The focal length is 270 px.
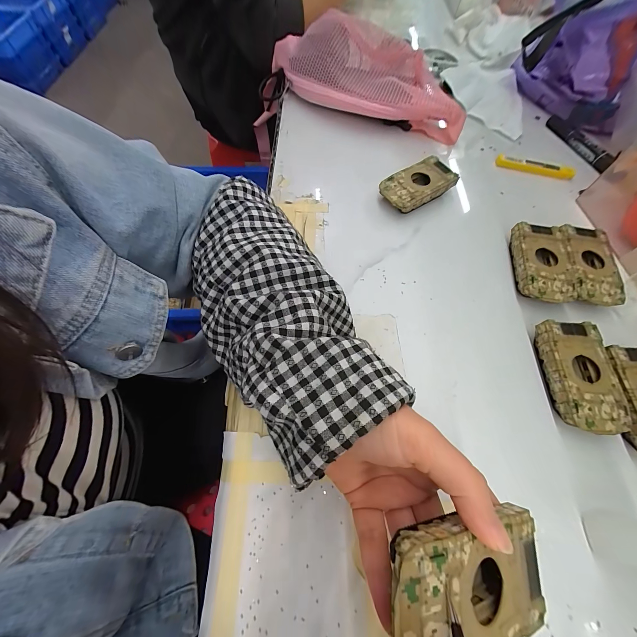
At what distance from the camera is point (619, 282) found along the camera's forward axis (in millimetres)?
277

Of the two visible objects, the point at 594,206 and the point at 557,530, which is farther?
the point at 594,206

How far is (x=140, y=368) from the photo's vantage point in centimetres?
21.5

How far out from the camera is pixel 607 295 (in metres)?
0.273

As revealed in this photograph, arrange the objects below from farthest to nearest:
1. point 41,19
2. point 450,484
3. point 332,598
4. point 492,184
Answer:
1. point 41,19
2. point 492,184
3. point 332,598
4. point 450,484

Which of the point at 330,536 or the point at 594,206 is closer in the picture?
the point at 330,536

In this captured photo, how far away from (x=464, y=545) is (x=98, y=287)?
246 mm

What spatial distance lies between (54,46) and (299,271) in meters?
2.762

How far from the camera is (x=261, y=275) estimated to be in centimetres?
20.1

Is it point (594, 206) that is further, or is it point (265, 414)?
point (594, 206)

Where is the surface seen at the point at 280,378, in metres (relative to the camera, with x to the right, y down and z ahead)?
(-0.021, 0.033, 0.148)

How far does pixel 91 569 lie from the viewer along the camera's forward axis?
193 mm

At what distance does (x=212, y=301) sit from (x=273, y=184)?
0.692 feet

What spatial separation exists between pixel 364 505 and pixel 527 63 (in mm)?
632

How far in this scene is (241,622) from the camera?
0.175 m

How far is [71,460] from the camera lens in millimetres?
188

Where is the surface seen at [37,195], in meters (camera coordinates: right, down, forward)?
(-0.154, -0.067, 0.146)

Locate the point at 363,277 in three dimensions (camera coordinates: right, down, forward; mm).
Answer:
(50, -46, 295)

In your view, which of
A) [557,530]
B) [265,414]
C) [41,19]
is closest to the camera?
[265,414]

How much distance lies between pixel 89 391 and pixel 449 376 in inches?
11.49

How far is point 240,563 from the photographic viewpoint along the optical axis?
189mm

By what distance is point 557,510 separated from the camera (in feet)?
0.698

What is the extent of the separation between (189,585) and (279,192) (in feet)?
1.575
